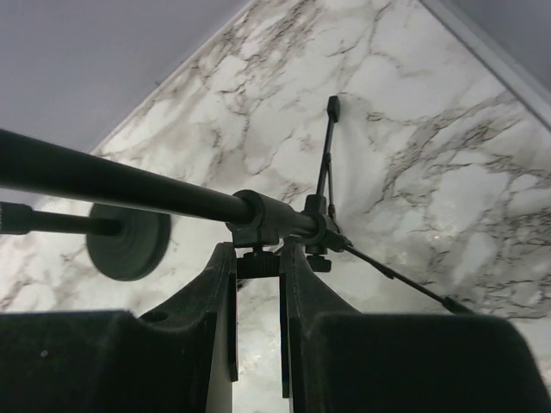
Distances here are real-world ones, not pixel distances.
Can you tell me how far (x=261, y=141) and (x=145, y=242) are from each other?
15.3 cm

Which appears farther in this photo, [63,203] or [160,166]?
[63,203]

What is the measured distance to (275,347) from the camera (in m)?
0.287

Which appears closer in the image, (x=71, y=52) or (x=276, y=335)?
(x=276, y=335)

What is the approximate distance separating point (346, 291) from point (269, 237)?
15.4 cm

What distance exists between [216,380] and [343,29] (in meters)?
0.313

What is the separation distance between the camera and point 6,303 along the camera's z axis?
434 mm

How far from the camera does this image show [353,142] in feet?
0.932

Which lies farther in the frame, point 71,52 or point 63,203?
point 63,203

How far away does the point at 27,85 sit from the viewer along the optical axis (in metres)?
0.314

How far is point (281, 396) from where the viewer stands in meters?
0.280

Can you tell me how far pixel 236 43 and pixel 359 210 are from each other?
21.4cm

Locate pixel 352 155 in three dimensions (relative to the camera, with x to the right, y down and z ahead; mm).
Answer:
(62, -44, 283)

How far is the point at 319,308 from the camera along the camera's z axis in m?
0.078

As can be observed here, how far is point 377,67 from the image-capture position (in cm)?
28.4

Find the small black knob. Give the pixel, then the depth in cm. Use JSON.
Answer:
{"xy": [258, 261], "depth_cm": 13.6}

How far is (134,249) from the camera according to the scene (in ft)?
1.125

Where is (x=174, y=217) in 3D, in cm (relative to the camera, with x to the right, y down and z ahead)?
(-10.6, 0.9, 34.6)
